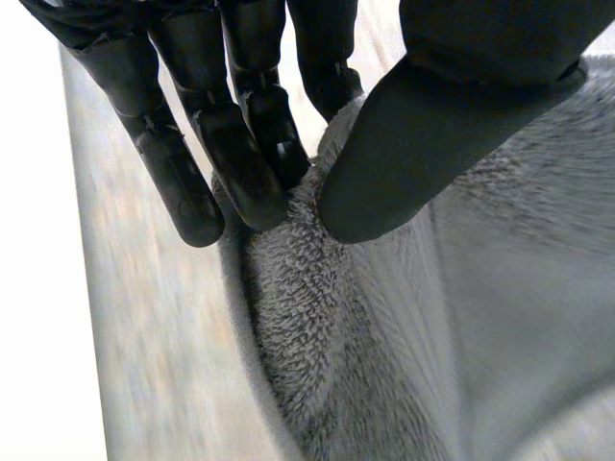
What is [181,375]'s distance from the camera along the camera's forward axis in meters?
0.52

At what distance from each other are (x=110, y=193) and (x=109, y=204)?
1.8cm

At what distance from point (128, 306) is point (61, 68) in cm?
44.5

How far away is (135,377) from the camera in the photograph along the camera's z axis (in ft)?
1.71

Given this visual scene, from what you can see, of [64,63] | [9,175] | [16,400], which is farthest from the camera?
[64,63]

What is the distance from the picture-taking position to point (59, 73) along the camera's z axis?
0.65 m

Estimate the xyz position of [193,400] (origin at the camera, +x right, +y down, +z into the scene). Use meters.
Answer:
(-0.157, 0.229, 0.515)

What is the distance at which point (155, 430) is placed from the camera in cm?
50.2

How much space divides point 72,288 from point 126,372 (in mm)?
142

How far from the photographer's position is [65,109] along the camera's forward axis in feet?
2.08

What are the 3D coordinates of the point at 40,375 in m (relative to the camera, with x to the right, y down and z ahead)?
(-0.331, 0.175, 0.462)

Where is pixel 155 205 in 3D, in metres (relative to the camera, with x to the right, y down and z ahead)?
(-0.240, -0.045, 0.590)

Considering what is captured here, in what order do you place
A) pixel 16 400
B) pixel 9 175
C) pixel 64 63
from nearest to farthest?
1. pixel 16 400
2. pixel 9 175
3. pixel 64 63

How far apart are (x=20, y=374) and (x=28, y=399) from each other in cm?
3.1

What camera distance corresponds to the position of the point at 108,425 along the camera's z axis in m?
0.50

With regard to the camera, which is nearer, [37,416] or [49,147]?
[37,416]

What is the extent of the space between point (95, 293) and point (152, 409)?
18.7 cm

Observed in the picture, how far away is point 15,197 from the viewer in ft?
1.72

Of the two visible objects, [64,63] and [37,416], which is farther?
[64,63]

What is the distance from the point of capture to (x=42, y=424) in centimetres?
44.2

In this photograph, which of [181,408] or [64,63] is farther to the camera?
[64,63]

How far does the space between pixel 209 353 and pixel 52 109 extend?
0.48 m

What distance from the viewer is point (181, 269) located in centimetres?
56.5
